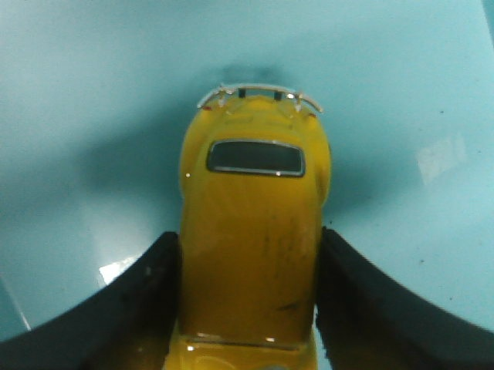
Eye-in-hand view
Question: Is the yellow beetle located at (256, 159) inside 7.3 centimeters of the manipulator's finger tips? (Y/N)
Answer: Y.

